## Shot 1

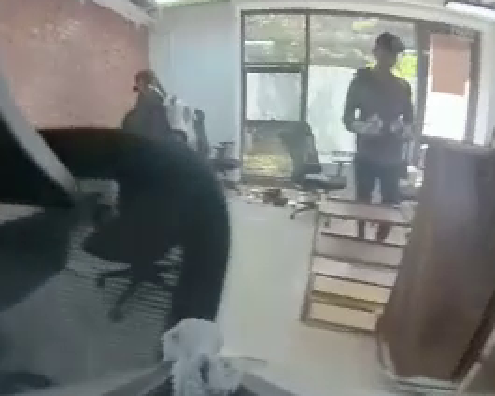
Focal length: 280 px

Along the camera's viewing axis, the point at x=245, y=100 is 3.64 m out.
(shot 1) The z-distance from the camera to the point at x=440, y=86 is 3.13 m.
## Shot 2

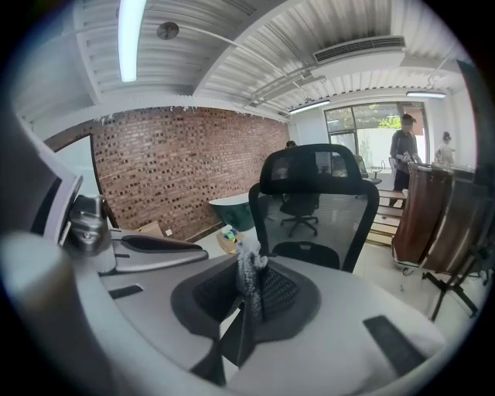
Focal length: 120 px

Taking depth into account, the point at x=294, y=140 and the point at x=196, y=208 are 3.65 m apart.
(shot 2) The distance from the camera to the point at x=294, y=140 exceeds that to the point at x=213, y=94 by 1.78 m.
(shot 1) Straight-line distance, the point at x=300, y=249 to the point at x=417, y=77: 2.70 m.
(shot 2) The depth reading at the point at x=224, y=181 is 2.18 m.
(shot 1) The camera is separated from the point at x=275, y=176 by 3.76 m.
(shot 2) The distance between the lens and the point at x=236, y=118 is 2.20 m.
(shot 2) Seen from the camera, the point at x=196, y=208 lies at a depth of 1.86 m.
